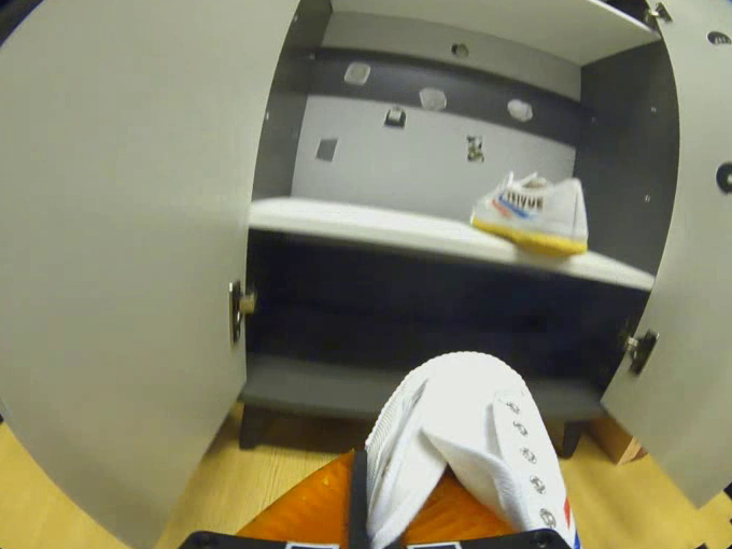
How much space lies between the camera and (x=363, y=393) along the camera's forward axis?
0.350 meters

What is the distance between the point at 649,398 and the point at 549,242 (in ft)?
0.819

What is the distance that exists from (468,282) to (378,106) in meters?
0.376

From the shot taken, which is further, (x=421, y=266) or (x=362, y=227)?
(x=421, y=266)

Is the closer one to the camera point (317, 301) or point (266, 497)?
point (266, 497)

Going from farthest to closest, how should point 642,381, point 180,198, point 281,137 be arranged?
1. point 281,137
2. point 642,381
3. point 180,198

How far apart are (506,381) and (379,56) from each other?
580 mm

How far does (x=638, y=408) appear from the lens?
0.279 meters

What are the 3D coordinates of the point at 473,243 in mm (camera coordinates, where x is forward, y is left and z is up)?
(299, -96, 32)

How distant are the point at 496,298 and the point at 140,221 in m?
0.568

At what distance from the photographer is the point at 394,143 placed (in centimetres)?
53.9

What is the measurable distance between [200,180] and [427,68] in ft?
1.595

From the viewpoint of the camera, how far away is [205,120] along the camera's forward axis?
171mm

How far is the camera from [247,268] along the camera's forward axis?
31.0cm

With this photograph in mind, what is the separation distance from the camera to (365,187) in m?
0.568

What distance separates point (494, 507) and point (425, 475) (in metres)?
0.027

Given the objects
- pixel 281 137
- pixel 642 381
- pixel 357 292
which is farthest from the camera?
pixel 357 292

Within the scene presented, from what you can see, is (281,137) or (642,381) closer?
(642,381)

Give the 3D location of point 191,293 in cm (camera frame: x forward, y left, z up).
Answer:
(20.5, 11.5, -1.3)

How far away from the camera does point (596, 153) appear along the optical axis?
45.9 cm

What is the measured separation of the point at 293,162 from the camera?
0.526 metres

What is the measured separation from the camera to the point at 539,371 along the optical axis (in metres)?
0.427

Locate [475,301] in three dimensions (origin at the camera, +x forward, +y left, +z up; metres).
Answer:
(0.586, -0.194, -0.054)
